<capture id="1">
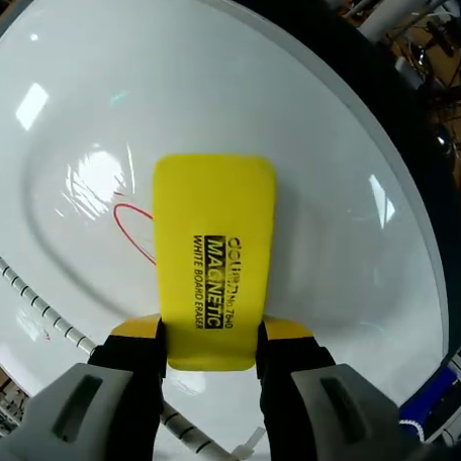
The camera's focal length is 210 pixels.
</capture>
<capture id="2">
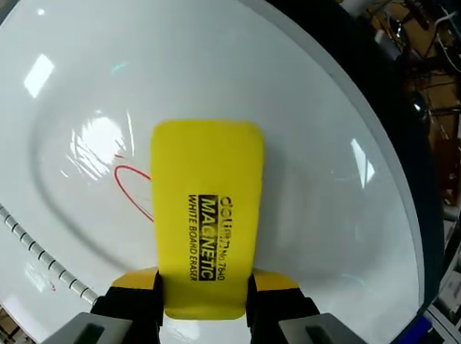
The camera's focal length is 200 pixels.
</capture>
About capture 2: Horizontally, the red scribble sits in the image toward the left.
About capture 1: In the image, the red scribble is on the left.
